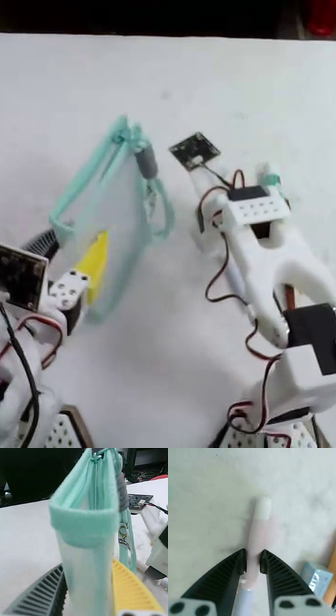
Input: Can you tell me which is farther away, the spot at (35,488) or the spot at (22,456)?
Output: The spot at (35,488)
Input: How far away from the viewer does the spot at (154,583) sit?
Output: ~0.287 m
Input: Which one is farther, camera-wise: the spot at (22,449) or the spot at (158,537)?
Output: The spot at (22,449)
Input: What's farther from the viewpoint: the spot at (160,451) or the spot at (29,521)?
Output: The spot at (160,451)
Input: Can you measure the spot at (29,521) to the spot at (35,488)?
Output: ~0.363 m
